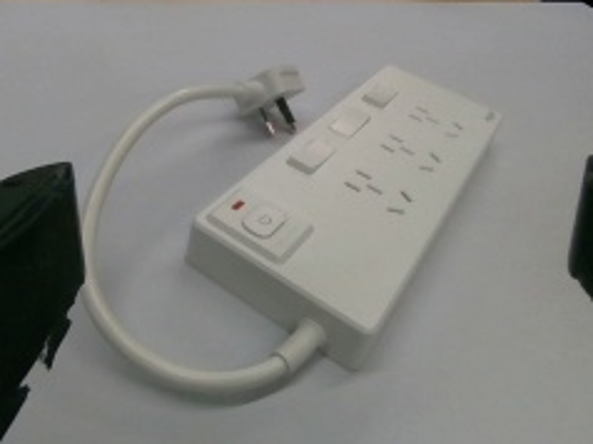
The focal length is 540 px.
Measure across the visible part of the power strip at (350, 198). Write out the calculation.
Actual size ≈ 8.4 cm
Edge pixels: (274, 155), (430, 244)
Size in pixels = √((430 − 274)² + (244 − 155)²) = 180 px
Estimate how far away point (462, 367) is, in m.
0.219
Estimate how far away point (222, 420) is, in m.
0.185
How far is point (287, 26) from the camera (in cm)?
46.0
